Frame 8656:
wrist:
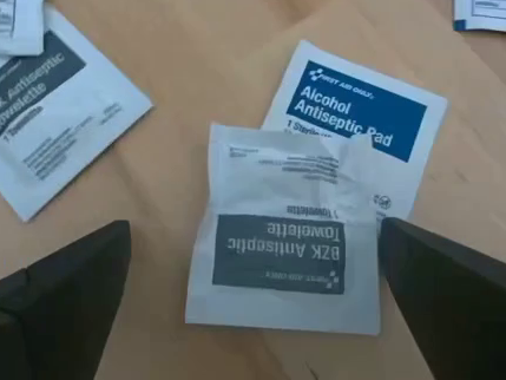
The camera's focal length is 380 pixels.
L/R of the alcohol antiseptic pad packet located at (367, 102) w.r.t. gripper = right
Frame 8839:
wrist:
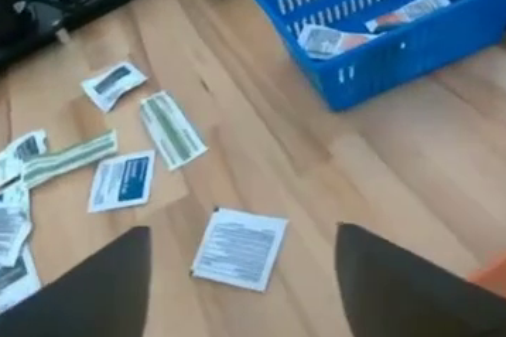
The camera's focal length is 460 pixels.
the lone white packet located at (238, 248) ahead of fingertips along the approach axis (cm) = 15
